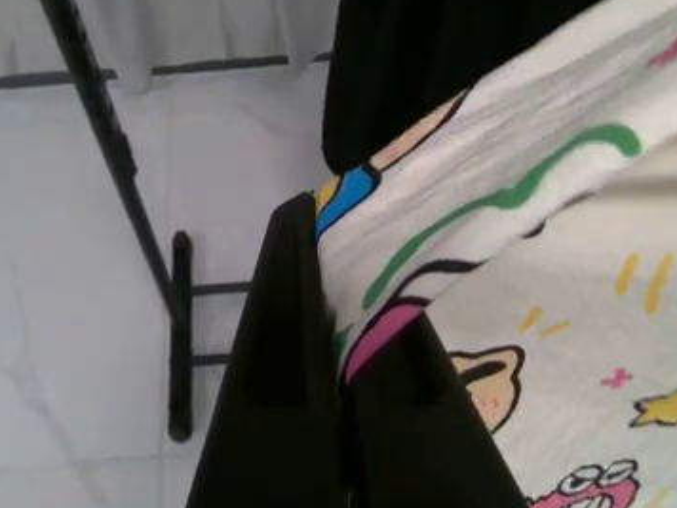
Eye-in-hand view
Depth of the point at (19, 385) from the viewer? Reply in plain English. The camera sees the point at (19, 385) at a depth of 1.078 meters.
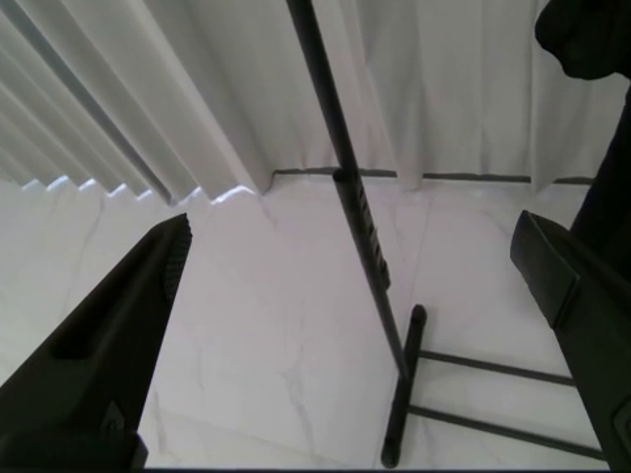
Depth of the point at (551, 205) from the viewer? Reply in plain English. The camera sees the point at (551, 205) at a depth of 1.267 meters.
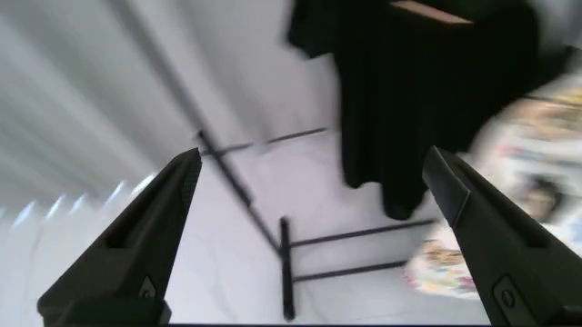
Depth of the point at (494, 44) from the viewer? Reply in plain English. The camera sees the point at (494, 44) at a depth of 0.389 meters.
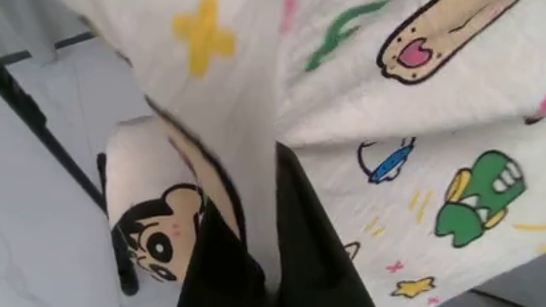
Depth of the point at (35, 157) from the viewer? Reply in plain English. The camera sees the point at (35, 157) at a depth of 1.212 meters.
